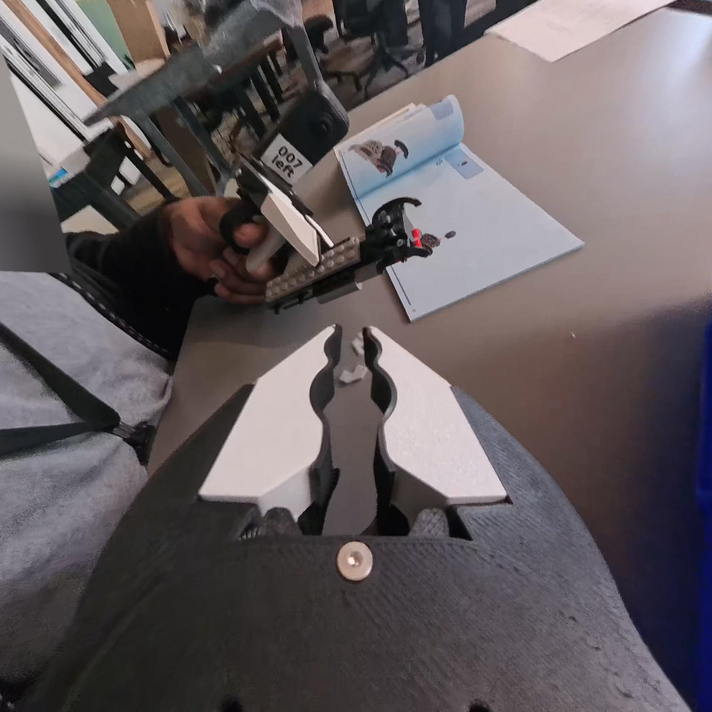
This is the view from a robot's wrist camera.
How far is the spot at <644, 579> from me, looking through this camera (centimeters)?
Roughly 11.7 cm.
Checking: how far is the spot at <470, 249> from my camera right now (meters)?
Roughly 0.239 m.
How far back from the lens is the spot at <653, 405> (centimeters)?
Roughly 14.5 cm.
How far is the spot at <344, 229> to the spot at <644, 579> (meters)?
Roughly 0.330 m.
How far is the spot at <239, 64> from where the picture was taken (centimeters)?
Roughly 175.6 cm.
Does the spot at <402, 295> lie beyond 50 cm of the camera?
No.
